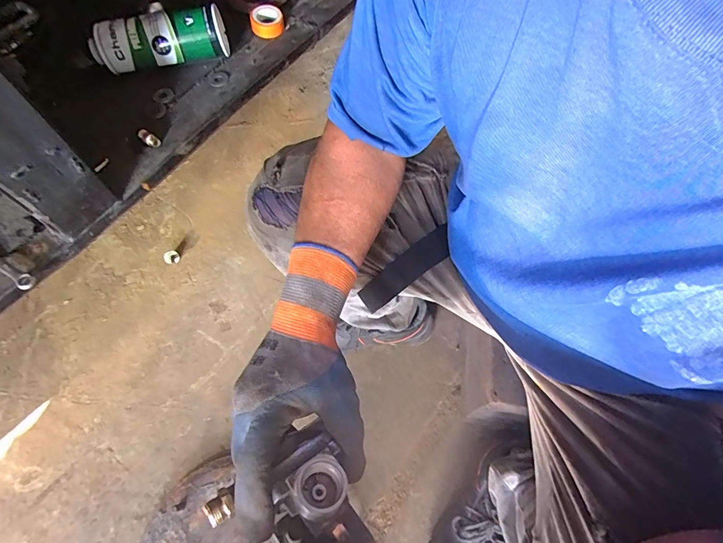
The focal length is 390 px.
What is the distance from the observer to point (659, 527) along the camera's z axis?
0.290 m

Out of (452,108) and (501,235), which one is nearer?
(452,108)

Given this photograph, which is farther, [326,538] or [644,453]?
[644,453]

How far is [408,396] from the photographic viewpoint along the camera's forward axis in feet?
2.408

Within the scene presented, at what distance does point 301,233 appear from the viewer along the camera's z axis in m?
0.354

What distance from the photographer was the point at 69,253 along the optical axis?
451 mm

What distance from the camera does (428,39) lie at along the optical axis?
0.764 feet

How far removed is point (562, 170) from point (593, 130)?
3.4 centimetres

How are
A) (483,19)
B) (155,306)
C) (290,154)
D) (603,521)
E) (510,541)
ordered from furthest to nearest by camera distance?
1. (155,306)
2. (510,541)
3. (290,154)
4. (603,521)
5. (483,19)

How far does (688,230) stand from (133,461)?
2.687 ft

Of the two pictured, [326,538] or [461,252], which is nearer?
[326,538]

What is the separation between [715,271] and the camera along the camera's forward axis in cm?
16.3

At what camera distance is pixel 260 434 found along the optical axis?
270 millimetres

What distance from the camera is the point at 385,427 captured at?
70.8 cm

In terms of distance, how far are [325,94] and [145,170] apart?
0.723 metres

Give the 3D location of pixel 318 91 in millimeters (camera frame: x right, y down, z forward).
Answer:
(-121, -498, 1079)

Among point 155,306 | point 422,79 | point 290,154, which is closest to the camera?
point 422,79

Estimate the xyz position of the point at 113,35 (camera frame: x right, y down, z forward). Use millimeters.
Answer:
(-317, -301, 495)

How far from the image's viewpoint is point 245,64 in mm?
560

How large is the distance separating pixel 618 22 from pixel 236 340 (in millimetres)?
757

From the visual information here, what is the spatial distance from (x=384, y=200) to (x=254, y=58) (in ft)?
1.192

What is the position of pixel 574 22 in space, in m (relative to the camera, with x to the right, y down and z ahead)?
(0.094, -0.110, 0.172)

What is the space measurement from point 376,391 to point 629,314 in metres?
0.560
